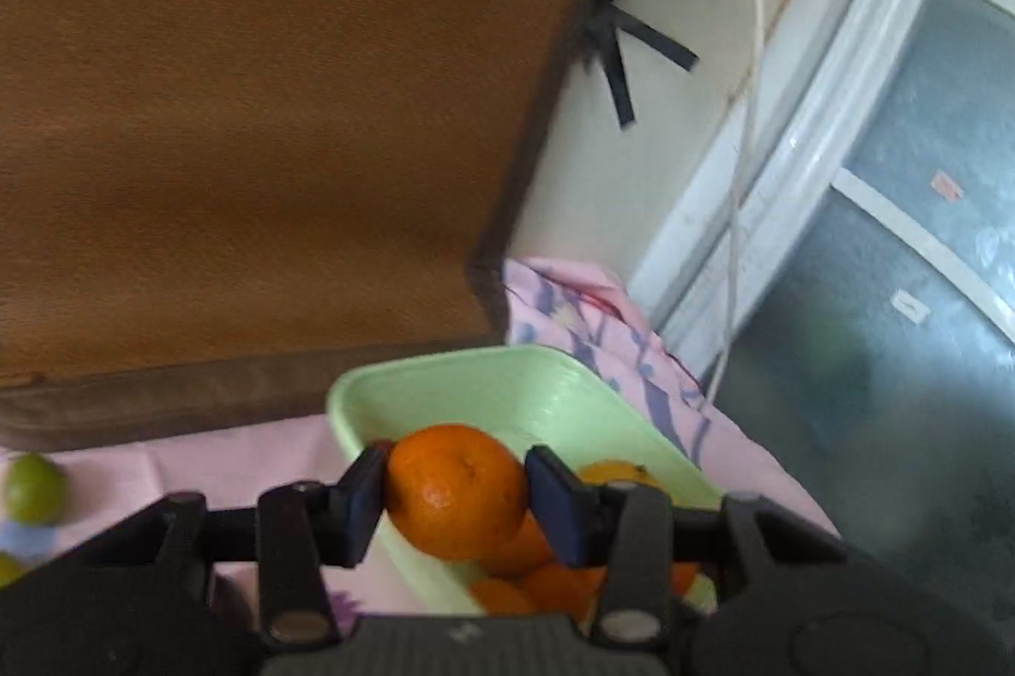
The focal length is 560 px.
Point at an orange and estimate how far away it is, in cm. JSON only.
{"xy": [453, 482], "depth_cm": 13.3}
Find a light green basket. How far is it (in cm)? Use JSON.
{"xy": [524, 394], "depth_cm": 33.6}
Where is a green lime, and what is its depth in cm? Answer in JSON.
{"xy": [36, 489], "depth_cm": 16.2}
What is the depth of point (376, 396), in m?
0.259
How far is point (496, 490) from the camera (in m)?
0.136
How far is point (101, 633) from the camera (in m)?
0.050
